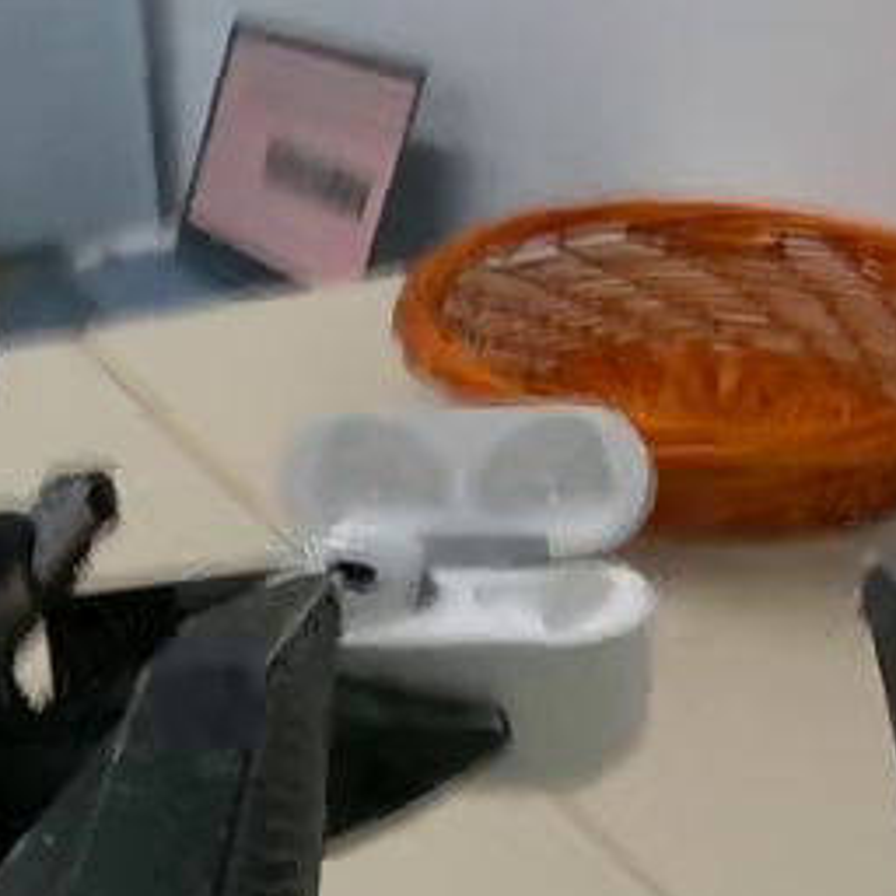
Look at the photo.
- Which object has the greater depth, the case lid at (x=509, y=484) or the laptop at (x=306, y=127)?
- the laptop
- Tell me the width of the case lid at (x=509, y=484) in the real world. In centimeters, please. A rough figure will do.
- ~2 centimeters
- How long is the case lid at (x=509, y=484) in actual size (centimeters)? A rough figure will do.
- ~5 centimeters
